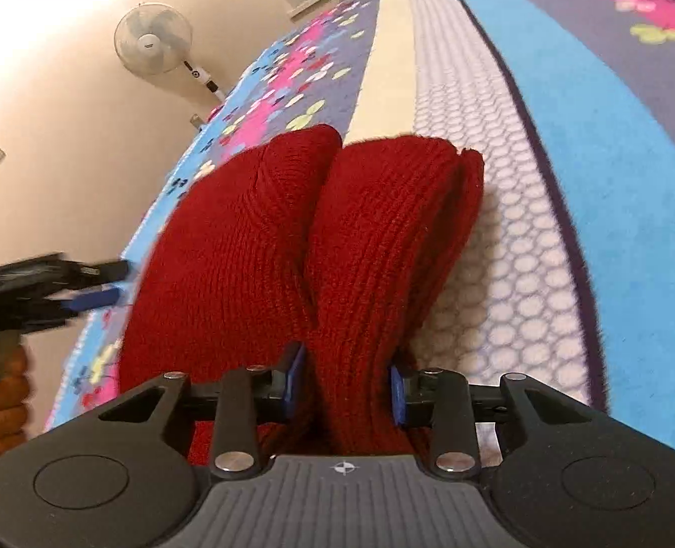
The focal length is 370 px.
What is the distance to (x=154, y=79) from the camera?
1.761 m

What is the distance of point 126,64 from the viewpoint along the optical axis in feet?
5.195

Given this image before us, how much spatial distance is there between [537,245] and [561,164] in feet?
0.243

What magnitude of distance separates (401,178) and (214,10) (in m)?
2.141

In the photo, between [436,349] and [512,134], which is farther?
[512,134]

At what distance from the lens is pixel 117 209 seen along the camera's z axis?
1.550 m

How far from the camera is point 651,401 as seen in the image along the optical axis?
0.388ft

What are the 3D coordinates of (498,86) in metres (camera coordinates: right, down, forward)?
(0.163, -0.191, 0.323)

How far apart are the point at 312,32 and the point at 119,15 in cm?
148.7

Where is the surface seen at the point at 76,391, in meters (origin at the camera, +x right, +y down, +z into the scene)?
(-0.421, 0.192, 0.477)

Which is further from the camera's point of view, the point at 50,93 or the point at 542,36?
the point at 50,93

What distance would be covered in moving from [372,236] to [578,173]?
168 millimetres

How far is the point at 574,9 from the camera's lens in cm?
34.1

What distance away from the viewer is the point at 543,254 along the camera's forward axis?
0.198 metres

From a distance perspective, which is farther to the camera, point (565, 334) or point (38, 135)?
point (38, 135)

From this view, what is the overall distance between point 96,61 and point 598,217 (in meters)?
2.214

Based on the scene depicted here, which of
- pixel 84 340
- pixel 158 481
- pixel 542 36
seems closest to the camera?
pixel 158 481

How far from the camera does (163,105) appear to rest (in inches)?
71.56

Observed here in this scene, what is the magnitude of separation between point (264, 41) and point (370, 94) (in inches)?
68.63

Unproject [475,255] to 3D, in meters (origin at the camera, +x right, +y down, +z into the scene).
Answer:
(0.087, -0.011, 0.227)

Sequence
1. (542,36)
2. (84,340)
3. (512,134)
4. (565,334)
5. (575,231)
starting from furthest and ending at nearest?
(84,340)
(542,36)
(512,134)
(575,231)
(565,334)

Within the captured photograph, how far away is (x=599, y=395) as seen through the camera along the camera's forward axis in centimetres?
13.7

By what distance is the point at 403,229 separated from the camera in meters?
0.154
